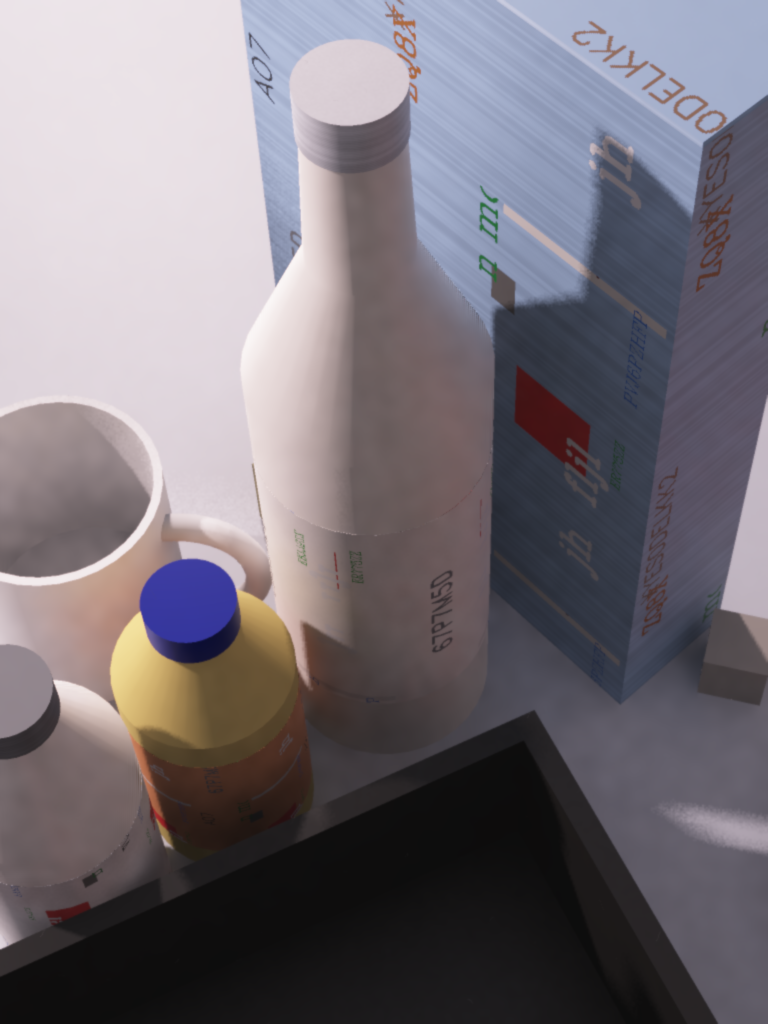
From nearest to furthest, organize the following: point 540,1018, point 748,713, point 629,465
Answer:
point 629,465
point 540,1018
point 748,713

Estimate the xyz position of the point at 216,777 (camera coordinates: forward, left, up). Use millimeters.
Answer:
(635, 54, -86)

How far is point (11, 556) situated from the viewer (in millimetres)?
761

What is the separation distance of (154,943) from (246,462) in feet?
0.745

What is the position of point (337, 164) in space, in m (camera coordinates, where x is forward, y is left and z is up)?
(0.492, 0.012, 0.087)

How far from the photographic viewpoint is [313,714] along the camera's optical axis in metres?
0.716

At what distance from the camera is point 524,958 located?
672 millimetres

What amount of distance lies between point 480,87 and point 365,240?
0.204 ft

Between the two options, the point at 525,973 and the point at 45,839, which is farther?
the point at 525,973

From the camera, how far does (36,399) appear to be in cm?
70.4

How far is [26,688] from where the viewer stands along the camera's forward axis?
54.9 cm

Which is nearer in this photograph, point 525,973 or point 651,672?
point 525,973

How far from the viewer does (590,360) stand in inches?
23.11

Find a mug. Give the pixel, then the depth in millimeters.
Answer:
(77, 520), 768 millimeters

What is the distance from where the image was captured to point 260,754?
24.97 inches

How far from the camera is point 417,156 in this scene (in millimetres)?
594

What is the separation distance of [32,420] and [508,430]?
0.177 meters

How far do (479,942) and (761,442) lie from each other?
0.794 ft
